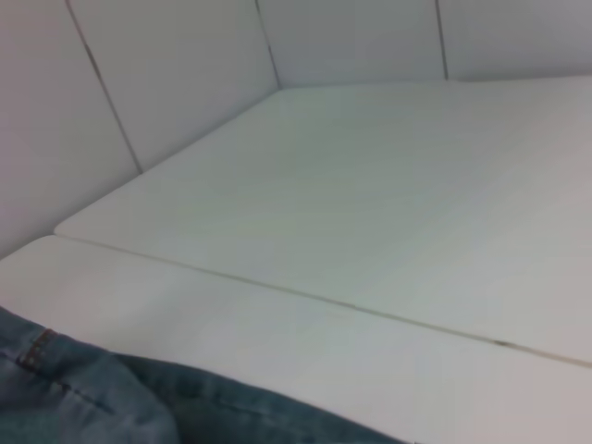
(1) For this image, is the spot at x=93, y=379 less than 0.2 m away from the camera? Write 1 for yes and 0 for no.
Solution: 0
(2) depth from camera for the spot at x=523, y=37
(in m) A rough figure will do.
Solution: It's about 0.86 m away.
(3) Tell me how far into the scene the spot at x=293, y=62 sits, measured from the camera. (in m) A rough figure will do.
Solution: About 1.14 m from the camera.
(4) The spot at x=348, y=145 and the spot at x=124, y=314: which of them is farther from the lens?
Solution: I think the spot at x=348, y=145.
